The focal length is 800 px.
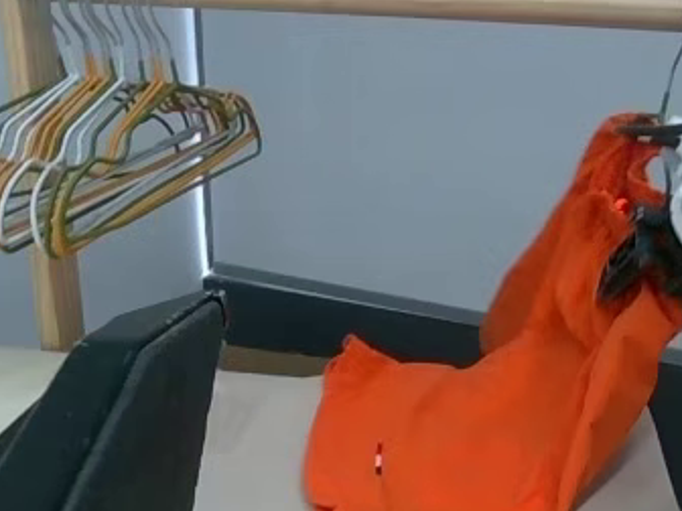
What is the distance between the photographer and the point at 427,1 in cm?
58.7

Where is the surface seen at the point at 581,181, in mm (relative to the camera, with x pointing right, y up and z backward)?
(167, 52, -547)

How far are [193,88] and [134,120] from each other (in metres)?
0.09

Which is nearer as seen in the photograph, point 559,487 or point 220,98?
point 559,487

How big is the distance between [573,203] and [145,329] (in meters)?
0.50

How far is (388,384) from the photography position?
626 mm

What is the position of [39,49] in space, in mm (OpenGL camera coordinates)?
(-251, 172, -693)

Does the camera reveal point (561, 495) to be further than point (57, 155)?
No

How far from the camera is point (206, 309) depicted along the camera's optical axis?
0.330 feet

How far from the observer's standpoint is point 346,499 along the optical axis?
1.624 feet

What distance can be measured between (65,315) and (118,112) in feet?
0.67

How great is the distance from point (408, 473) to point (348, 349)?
6.05 inches

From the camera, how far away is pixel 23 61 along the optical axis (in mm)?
691

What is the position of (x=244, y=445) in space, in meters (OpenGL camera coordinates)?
(-0.069, -0.138, -0.583)

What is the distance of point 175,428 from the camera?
0.285ft

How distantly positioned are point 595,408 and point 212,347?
41.3 cm

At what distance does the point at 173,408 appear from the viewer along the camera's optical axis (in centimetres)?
8.6

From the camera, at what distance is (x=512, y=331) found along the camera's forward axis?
0.64m

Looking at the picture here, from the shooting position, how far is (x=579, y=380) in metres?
0.53

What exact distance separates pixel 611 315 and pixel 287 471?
0.801ft
